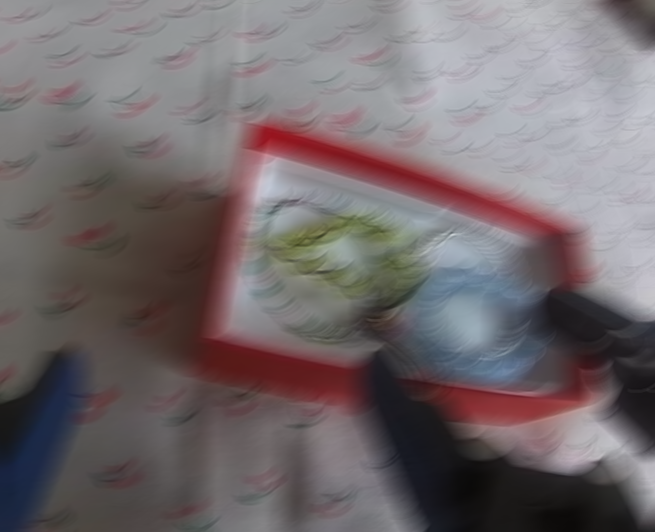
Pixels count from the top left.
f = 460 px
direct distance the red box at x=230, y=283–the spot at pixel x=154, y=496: 8.9 cm.
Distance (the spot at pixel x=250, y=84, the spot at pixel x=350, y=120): 6.1 cm.
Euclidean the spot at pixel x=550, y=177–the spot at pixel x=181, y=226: 27.5 cm.
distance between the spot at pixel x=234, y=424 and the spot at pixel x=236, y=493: 2.9 cm.
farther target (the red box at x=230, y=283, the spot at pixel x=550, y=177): The spot at pixel x=550, y=177.
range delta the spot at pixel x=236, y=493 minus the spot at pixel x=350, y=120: -8.9 cm.
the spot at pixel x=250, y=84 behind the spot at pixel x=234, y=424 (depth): 6.5 cm.
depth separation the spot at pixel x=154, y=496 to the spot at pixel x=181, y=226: 5.1 cm.
